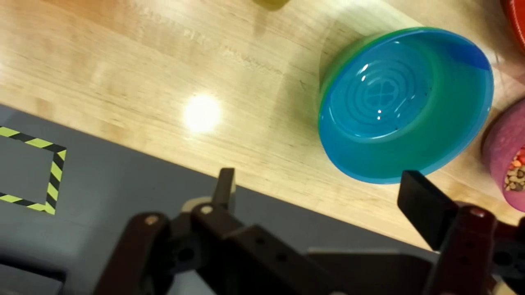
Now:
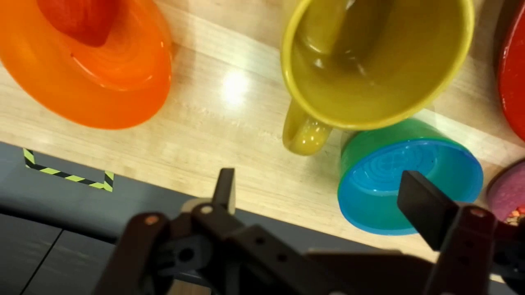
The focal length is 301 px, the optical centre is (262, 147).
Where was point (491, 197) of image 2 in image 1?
[490, 145]
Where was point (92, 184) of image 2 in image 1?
[30, 206]
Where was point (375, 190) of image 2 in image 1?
[362, 136]
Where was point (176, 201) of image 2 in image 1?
hidden
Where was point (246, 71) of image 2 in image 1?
out of view
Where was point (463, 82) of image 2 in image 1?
out of view
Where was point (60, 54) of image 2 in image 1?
out of view
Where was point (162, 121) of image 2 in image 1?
[90, 26]
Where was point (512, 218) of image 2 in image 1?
[512, 170]
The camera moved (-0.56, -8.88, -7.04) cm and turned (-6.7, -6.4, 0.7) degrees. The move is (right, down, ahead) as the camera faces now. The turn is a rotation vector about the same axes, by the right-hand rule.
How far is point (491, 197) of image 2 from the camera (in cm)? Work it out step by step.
In image 1: (490, 145)
Lens distortion: small
Without the rotation = (490, 145) rotated by (6.7, 6.4, -0.7) degrees = (550, 104)
Parallax in y = 104 - 197 = -93 px
Pixels from centre = 104 - 147 = -43 px
Depth = (focal length × move down - pixels from centre × move ahead) / parallax = (301 × (-8.88) - (-43) × (-7.04)) / (-93) = (-2672.88 - 302.72) / (-93) = -2975.6 / (-93) = 32.0 cm
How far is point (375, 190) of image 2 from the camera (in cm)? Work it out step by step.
In image 1: (362, 136)
Lens distortion: small
Without the rotation = (362, 136) rotated by (6.7, 6.4, -0.7) degrees = (402, 98)
Parallax in y = 98 - 190 = -92 px
Pixels from centre = 98 - 147 = -49 px
Depth = (focal length × move down - pixels from centre × move ahead) / parallax = (301 × (-8.88) - (-49) × (-7.04)) / (-92) = (-2672.88 - 344.96) / (-92) = -3017.84 / (-92) = 32.8 cm
